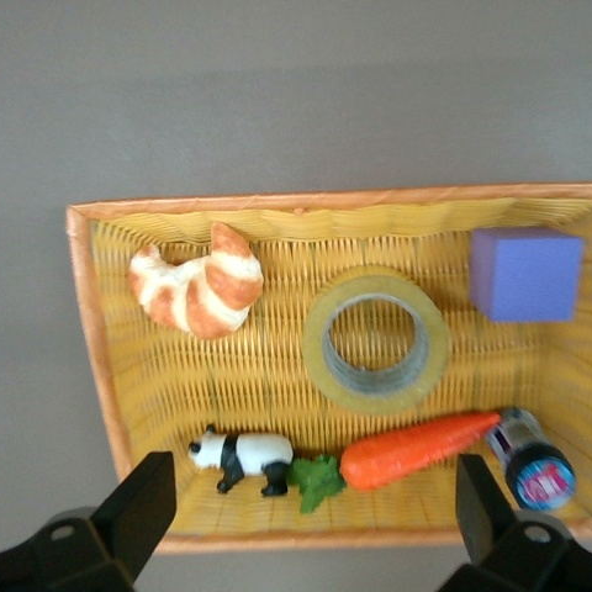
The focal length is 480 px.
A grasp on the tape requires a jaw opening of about 113 millimeters.
